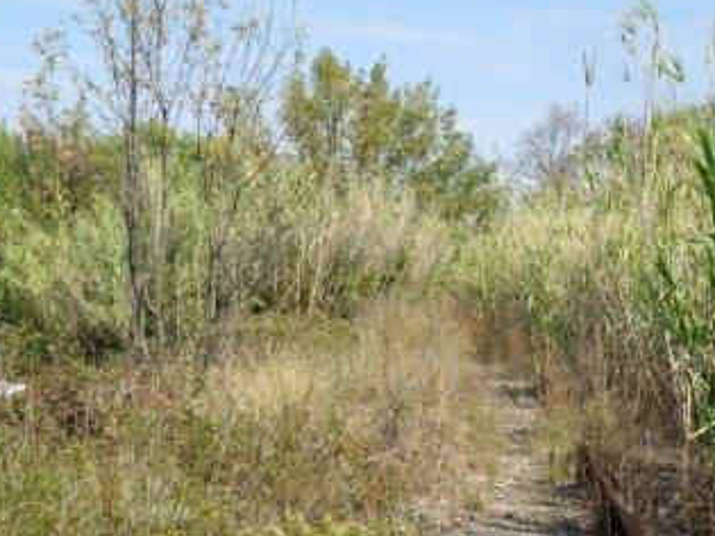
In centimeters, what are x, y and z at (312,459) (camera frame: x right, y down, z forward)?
(-30, 125, 904)

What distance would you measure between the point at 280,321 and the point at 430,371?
2367 millimetres

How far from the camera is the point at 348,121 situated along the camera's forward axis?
26144 millimetres

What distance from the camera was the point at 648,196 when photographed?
970 centimetres

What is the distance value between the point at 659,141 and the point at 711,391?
117 inches

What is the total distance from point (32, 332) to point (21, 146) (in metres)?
8.13

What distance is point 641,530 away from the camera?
7912 millimetres

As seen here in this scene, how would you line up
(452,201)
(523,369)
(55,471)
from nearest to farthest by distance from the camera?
(55,471), (523,369), (452,201)

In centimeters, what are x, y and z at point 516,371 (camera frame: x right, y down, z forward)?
(235, 154, 2082)

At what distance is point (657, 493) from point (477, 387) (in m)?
6.22

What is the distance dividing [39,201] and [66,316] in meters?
2.75

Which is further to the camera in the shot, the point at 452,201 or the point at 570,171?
the point at 452,201

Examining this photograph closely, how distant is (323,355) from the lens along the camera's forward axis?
516 inches

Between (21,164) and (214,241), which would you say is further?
(21,164)

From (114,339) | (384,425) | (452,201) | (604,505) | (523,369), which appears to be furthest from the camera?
(452,201)

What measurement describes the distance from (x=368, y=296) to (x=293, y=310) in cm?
169

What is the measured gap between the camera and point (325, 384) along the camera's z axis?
37.2 feet

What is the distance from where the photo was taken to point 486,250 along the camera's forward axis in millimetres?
24189

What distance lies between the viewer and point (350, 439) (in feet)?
32.0

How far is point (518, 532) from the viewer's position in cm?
885

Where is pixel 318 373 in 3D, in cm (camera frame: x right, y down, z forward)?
(-33, 90, 1182)

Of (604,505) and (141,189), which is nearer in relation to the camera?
(604,505)

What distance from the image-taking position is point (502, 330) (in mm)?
22824
